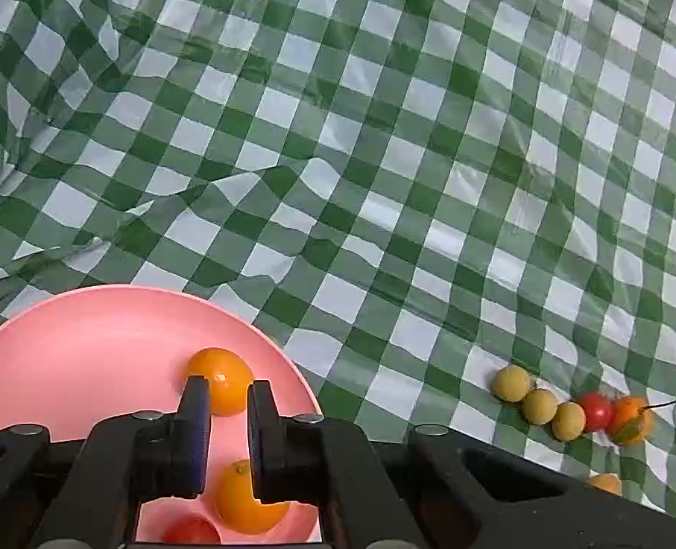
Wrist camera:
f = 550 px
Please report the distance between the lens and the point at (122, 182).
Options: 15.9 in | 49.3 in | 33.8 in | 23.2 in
15.9 in
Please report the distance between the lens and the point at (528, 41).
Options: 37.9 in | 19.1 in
19.1 in
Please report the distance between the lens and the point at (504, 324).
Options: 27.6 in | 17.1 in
17.1 in
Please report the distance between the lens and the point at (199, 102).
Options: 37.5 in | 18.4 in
18.4 in
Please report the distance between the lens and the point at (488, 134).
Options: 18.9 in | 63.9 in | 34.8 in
18.9 in
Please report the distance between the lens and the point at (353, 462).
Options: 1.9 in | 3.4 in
3.4 in
